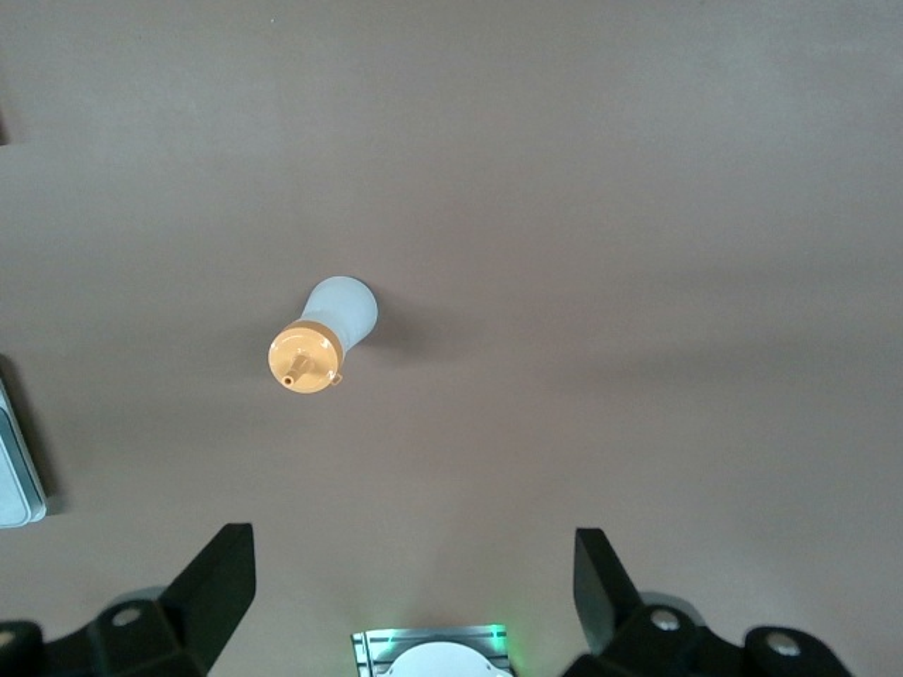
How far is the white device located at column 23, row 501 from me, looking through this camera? Around 60.0 cm
